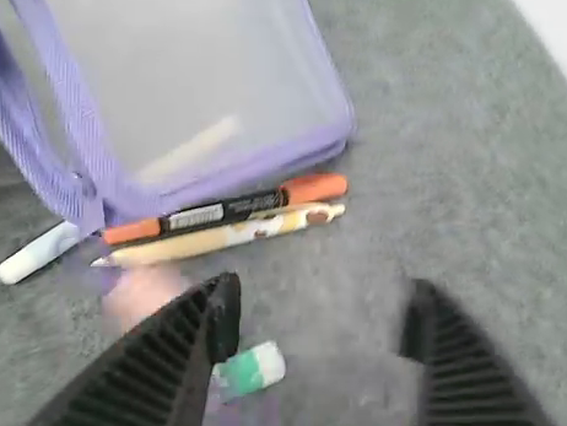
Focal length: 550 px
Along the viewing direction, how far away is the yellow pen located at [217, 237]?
29.3cm
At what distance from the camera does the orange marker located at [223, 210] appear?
29.8cm
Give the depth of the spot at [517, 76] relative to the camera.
44.0cm
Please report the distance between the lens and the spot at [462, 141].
39.7cm
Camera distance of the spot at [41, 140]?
19.5cm
